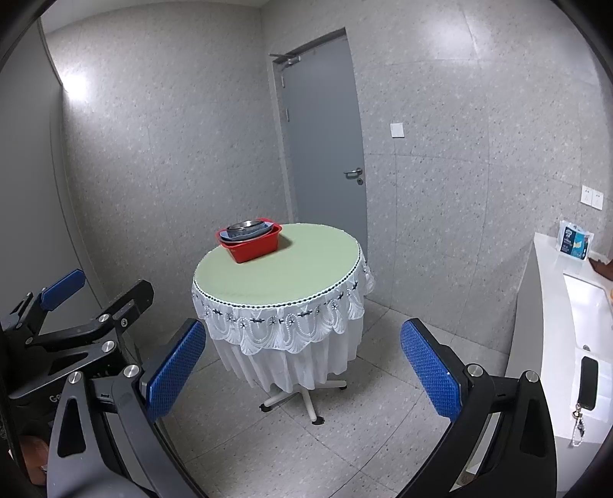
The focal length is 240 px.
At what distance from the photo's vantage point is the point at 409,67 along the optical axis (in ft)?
2.923

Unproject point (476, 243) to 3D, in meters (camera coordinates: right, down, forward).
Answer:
(0.920, -0.053, 1.016)

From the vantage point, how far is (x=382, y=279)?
66.70 inches

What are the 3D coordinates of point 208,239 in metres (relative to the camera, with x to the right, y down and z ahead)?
(-0.782, -0.114, 1.858)

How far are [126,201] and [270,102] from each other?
1.457 meters

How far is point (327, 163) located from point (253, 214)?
794 mm

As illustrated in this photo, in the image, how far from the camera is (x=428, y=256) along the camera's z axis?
1.309 m

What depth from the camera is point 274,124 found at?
190.0cm

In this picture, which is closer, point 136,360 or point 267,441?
point 267,441

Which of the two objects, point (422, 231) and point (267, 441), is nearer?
point (267, 441)

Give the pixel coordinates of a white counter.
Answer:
(566, 337)

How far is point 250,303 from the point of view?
1.992ft

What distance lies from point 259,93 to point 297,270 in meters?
1.764

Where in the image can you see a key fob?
(587,377)

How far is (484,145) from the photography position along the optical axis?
2.594 feet

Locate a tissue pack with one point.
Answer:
(575,239)

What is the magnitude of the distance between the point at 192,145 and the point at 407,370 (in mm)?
2130

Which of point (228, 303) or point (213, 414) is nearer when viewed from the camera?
point (228, 303)

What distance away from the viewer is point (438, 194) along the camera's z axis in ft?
3.656

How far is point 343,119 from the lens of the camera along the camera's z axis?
1451mm

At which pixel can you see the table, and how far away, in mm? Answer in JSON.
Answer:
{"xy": [283, 272], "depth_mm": 734}
